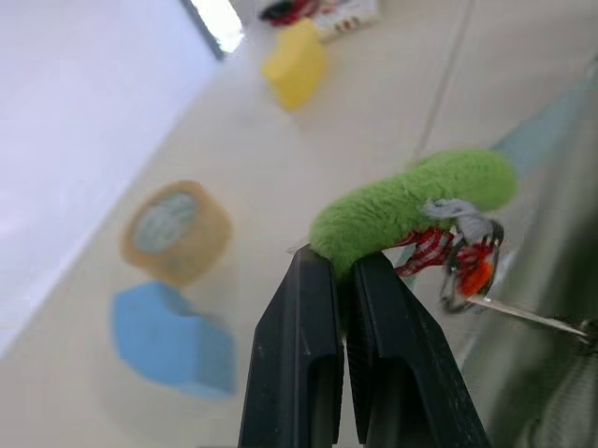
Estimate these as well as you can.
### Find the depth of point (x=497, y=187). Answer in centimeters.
8.4

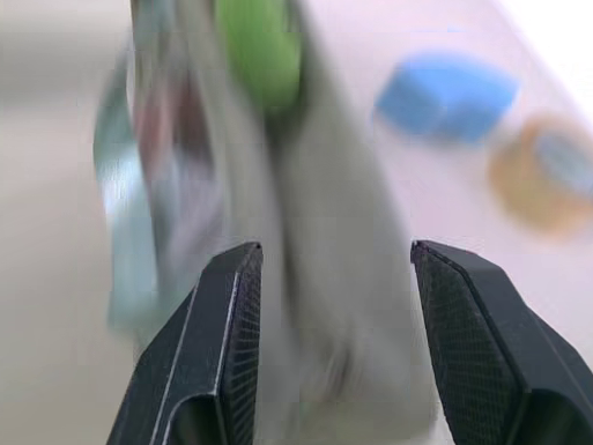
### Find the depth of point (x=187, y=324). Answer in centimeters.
6.7

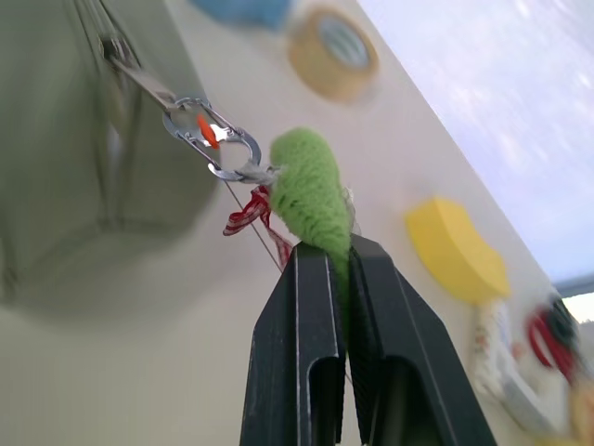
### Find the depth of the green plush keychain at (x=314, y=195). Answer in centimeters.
8.6

